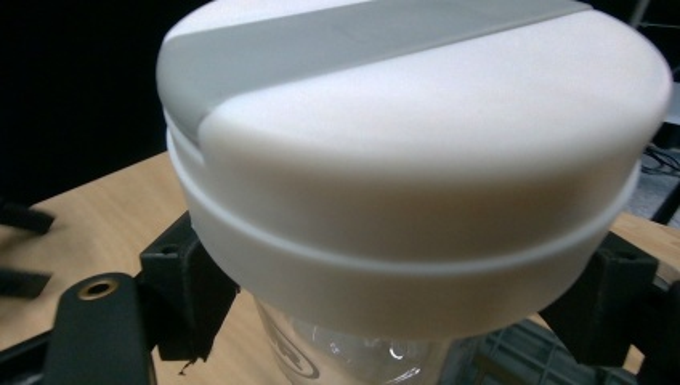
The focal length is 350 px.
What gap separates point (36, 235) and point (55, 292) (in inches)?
4.10

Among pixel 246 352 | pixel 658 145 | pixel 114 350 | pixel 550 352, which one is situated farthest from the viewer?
pixel 658 145

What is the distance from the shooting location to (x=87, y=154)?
2.095 feet

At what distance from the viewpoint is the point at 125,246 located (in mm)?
358

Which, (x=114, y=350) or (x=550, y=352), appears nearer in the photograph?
(x=114, y=350)

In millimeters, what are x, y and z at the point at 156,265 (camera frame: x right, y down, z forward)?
(-36, 14, 68)

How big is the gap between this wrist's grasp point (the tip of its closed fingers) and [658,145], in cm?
229.7

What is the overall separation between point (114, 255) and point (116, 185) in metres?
0.137

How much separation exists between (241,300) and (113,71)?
0.563 m

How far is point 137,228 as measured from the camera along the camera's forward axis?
1.244 feet

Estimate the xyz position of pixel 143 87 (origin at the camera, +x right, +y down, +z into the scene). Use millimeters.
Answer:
(-380, -207, 674)

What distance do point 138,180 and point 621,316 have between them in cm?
50.1

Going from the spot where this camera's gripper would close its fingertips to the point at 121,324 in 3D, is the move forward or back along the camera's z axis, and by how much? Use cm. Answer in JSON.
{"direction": "back", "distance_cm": 5.7}

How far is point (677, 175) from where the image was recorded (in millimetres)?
1568

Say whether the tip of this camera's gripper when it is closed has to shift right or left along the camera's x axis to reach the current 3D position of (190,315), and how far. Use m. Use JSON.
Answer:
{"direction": "left", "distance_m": 0.039}

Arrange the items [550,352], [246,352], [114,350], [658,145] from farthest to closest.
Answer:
[658,145] > [246,352] > [550,352] > [114,350]

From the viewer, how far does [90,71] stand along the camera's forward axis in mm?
601

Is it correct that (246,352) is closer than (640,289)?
No

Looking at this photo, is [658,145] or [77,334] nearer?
[77,334]

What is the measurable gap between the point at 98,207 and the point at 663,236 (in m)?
0.615

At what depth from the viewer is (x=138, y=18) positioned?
0.628 metres

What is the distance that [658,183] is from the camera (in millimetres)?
1529

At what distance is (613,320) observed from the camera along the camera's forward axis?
0.229 feet

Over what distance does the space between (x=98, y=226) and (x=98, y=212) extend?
1.12 inches

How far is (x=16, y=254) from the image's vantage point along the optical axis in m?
0.346

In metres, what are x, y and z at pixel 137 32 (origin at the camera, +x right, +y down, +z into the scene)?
(-0.370, -0.295, 0.635)

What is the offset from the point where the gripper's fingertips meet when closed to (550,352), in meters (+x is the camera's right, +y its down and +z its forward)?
(0.126, 0.093, 0.107)
